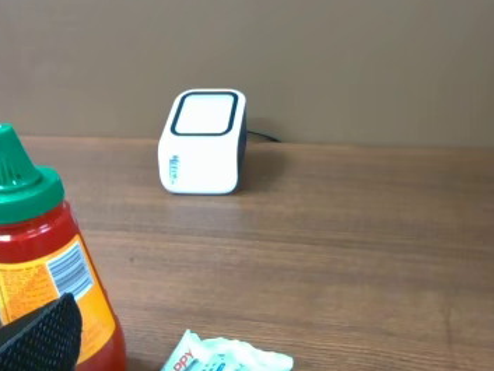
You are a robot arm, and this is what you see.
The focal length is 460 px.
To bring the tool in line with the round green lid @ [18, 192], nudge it left.
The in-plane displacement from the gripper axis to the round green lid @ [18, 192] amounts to 5.4 in to the left and 1.4 in down.
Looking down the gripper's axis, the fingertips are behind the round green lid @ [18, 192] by 4.7 in.
